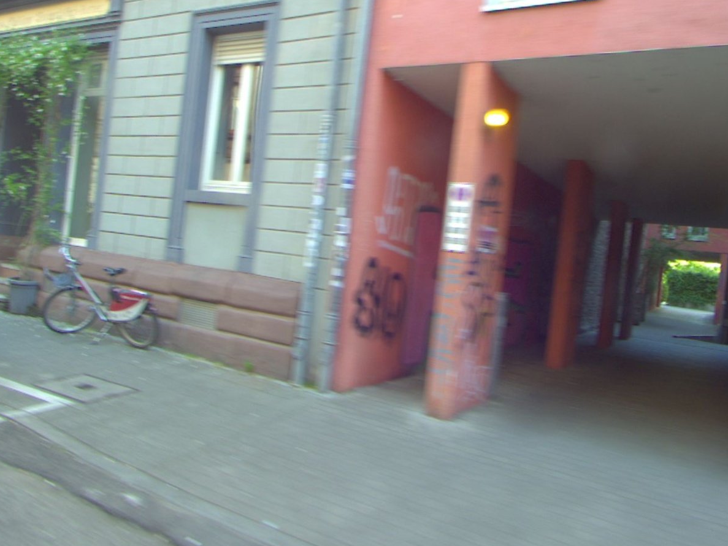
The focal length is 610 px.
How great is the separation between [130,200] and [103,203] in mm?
502

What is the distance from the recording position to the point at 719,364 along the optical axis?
490 inches

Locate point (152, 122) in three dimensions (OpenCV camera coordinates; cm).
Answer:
(-265, -182, 760)

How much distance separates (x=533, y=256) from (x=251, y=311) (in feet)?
20.2

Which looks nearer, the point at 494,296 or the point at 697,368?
the point at 494,296

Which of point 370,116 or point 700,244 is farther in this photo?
point 700,244

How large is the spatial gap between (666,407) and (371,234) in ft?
13.6

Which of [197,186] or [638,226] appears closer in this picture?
[197,186]

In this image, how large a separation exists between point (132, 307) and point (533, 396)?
4671 mm

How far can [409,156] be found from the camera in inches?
259

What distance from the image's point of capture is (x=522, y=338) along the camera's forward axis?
10.9 m

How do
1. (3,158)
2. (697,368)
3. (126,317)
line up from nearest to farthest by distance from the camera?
(126,317), (3,158), (697,368)

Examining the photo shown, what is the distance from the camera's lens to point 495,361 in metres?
6.51

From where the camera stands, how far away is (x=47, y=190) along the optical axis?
858 centimetres

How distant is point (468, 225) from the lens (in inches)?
211

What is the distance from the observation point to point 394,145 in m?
6.29

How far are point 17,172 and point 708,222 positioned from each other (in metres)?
14.3

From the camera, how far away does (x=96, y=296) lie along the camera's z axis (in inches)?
296

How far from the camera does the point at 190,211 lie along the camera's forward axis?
7.21 meters

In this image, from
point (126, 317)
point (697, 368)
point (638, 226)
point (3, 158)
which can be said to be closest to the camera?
point (126, 317)

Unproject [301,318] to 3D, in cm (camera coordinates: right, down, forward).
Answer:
(-63, 44, 612)

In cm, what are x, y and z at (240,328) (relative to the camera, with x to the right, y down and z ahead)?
(-134, 58, 657)

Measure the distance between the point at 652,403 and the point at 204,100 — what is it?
6.44 meters
